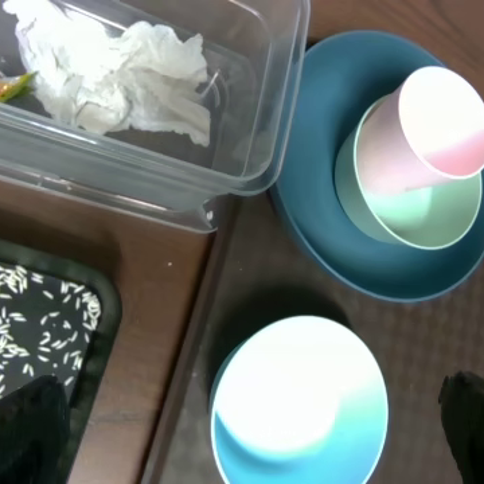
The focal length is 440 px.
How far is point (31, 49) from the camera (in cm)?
25.6
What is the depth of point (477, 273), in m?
0.396
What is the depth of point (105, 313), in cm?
27.2
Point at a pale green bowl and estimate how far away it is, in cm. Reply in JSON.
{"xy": [424, 219], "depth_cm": 34.7}
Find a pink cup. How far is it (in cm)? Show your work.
Location: (426, 140)
Endpoints: (407, 76), (433, 184)
Size in pixels = sqrt((433 - 407)^2 + (184 - 76)^2) = 111 px
Physical size ≈ 7.2 cm
Distance from the camera = focal length * physical size / size in pixels = 440 * 7.2 / 111 = 28.5 cm
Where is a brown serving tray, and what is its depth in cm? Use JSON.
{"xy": [434, 338], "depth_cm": 36.7}
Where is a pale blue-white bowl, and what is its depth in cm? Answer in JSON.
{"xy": [297, 402], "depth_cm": 30.8}
